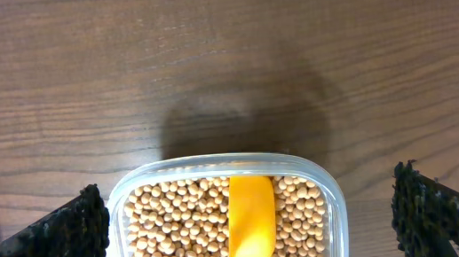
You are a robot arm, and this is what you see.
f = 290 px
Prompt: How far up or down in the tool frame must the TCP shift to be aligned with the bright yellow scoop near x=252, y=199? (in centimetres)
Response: 6.6 centimetres down.

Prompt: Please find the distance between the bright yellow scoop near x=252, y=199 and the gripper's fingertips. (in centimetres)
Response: 9.8 centimetres.

